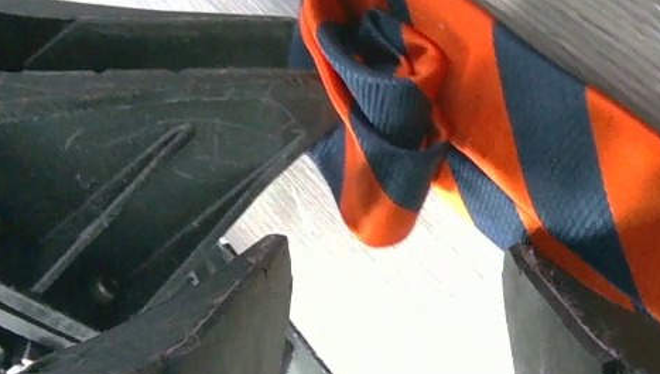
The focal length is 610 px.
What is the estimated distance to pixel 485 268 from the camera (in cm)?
16.6

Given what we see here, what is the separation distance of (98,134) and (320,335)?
19.6cm

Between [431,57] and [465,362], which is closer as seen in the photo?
[431,57]

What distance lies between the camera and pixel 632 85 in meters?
0.103

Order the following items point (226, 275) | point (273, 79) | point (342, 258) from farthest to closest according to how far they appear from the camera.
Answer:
point (342, 258)
point (273, 79)
point (226, 275)

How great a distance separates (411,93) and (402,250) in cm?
8.7

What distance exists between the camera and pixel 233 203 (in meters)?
0.151

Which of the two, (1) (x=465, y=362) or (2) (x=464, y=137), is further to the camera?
(1) (x=465, y=362)

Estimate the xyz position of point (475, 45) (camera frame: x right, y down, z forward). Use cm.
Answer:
(3.1, -3.0, 12.5)

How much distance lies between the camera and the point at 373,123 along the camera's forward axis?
0.129 m

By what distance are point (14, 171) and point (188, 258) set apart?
4.1cm

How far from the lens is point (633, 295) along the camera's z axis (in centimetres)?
11.1

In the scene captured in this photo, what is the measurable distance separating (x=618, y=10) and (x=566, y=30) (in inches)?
0.46

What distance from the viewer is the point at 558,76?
11.2cm

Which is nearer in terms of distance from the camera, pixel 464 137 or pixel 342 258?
pixel 464 137

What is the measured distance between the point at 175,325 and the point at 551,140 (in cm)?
7.6

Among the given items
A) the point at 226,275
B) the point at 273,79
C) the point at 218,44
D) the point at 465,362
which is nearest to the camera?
the point at 226,275

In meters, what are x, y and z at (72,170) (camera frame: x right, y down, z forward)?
(-0.054, -0.004, 0.138)

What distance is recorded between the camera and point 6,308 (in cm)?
14.0

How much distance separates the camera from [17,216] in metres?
0.141

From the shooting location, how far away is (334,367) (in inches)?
12.22

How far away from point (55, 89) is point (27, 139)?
0.53 inches

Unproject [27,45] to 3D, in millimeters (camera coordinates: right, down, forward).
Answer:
(-74, -35, 159)
